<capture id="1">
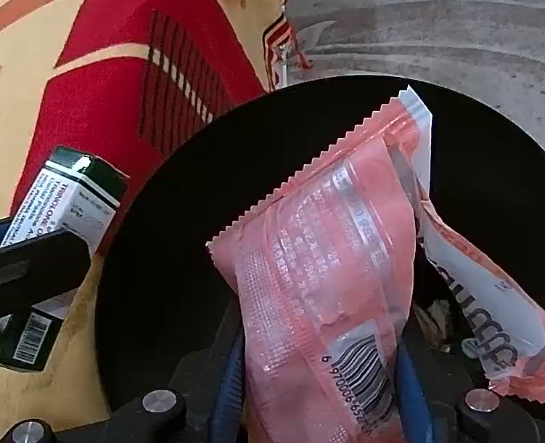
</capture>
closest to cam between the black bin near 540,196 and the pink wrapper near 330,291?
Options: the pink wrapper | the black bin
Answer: the pink wrapper
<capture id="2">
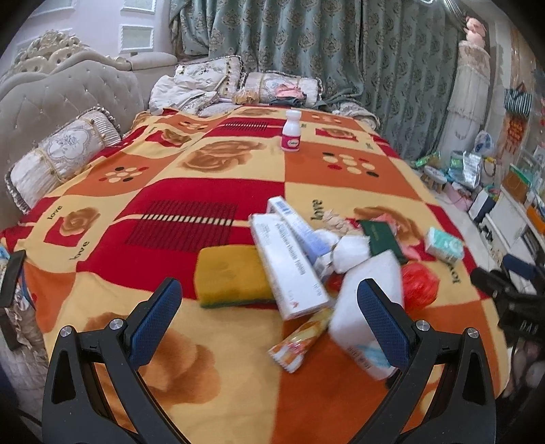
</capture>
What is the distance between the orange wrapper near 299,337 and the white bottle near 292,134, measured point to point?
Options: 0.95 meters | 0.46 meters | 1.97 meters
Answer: 0.46 meters
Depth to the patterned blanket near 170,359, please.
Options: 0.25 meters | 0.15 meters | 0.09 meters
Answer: 0.15 meters
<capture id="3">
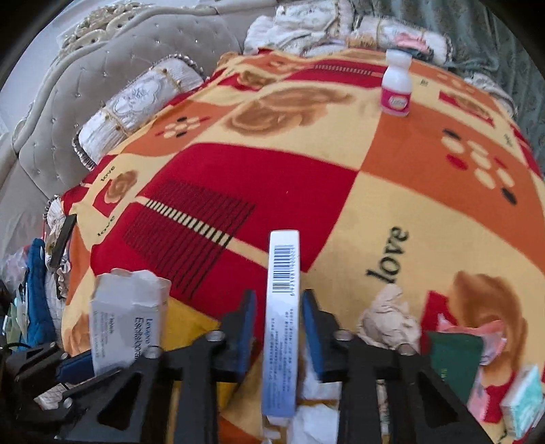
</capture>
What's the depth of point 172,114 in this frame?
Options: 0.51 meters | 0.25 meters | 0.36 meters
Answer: 0.51 meters
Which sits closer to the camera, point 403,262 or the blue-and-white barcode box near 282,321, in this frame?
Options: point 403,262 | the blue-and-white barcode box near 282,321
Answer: the blue-and-white barcode box near 282,321
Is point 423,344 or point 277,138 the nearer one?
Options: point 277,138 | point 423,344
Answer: point 423,344
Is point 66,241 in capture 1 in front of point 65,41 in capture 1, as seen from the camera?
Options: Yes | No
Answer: Yes
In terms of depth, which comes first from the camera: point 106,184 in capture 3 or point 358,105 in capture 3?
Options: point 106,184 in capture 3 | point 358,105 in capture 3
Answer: point 358,105 in capture 3
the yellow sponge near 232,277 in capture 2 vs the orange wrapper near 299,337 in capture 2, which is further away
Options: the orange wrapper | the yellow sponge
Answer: the yellow sponge
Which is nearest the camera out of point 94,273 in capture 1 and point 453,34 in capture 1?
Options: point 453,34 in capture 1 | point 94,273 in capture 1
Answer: point 94,273 in capture 1
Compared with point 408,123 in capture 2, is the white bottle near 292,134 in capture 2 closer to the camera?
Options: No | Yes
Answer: Yes
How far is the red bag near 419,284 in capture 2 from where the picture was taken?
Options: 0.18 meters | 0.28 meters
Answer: 0.18 meters
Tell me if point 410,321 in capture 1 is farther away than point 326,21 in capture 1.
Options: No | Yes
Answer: No
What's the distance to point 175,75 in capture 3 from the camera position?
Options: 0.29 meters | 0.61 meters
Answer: 0.61 meters
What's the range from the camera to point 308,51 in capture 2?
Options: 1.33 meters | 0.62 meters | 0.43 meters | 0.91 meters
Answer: 1.33 meters
